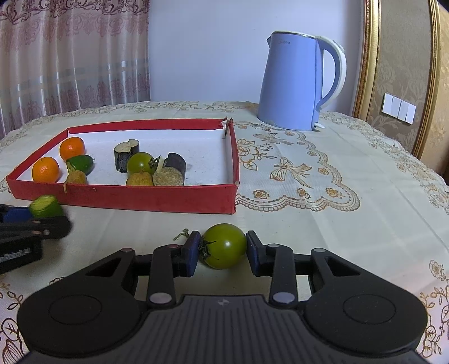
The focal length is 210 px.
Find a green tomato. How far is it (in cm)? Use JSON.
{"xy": [224, 245], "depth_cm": 12.4}
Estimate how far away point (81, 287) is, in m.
0.052
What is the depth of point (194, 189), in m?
0.182
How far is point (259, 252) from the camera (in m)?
0.101
